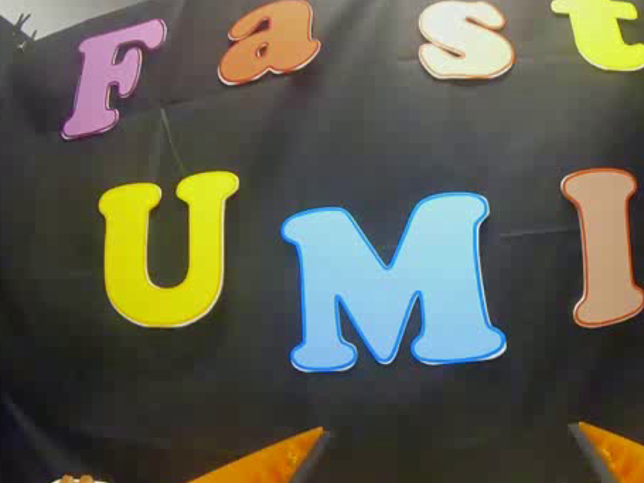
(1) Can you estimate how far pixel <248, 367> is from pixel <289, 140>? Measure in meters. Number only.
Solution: 0.450
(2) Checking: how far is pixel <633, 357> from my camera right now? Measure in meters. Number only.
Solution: 0.645
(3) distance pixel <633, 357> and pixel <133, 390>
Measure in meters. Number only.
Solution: 0.929
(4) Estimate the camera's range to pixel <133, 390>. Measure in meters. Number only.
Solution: 0.815
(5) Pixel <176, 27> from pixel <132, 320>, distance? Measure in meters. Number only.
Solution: 0.692
